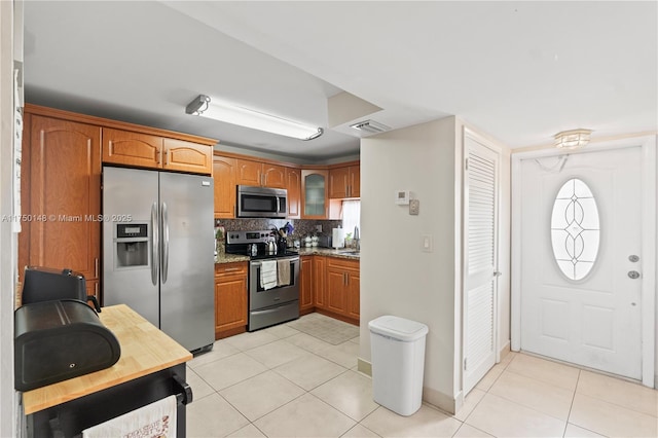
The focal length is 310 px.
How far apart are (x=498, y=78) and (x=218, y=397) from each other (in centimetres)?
285

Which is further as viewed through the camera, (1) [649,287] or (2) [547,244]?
(2) [547,244]

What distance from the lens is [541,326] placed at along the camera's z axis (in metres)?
3.12

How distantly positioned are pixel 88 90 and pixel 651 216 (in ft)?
14.9

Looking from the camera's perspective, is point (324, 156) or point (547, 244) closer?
point (547, 244)

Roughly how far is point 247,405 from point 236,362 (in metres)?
0.75

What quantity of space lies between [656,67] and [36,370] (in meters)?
2.85

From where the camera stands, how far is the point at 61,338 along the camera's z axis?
1.02 meters

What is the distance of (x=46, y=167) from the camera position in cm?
241

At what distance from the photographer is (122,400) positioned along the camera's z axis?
1.16 meters

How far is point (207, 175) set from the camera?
3346 mm

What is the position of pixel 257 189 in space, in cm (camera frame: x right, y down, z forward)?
(-95, -39, 418)

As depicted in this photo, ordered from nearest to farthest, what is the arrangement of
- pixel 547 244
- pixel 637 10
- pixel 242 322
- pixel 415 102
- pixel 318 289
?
pixel 637 10 < pixel 415 102 < pixel 547 244 < pixel 242 322 < pixel 318 289

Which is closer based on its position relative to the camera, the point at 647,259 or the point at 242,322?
the point at 647,259

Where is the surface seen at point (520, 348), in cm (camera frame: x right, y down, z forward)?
(197, 132, 323)

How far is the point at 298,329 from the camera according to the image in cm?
392

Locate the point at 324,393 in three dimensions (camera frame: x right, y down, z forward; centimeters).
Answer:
(-4, 137, 248)

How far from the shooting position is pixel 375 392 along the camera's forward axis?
235 cm

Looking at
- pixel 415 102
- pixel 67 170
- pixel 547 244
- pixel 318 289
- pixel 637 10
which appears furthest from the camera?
pixel 318 289

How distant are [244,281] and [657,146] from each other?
4093mm

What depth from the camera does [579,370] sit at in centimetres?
285

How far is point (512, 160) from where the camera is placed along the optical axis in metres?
3.26

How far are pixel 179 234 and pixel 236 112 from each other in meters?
1.29
